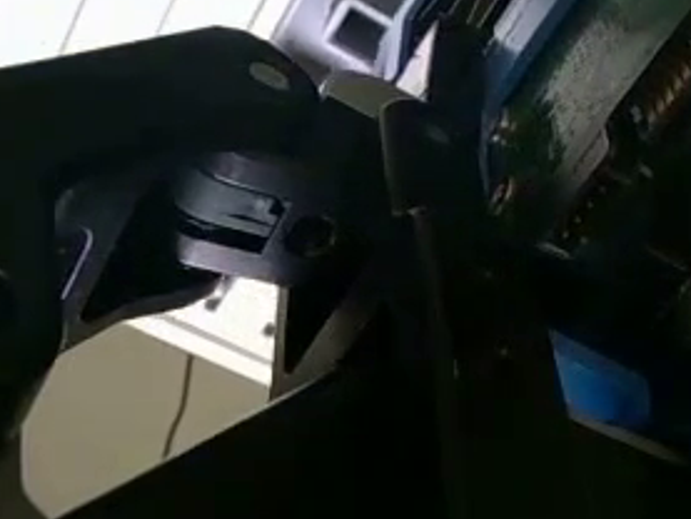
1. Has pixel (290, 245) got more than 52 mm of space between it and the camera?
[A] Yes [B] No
A
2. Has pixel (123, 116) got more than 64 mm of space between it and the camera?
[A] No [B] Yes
B
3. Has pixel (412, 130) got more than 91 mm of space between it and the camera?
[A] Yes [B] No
A
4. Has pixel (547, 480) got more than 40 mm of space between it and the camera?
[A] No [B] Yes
B
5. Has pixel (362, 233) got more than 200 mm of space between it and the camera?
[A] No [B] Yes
A
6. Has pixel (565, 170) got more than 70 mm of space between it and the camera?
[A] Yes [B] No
A
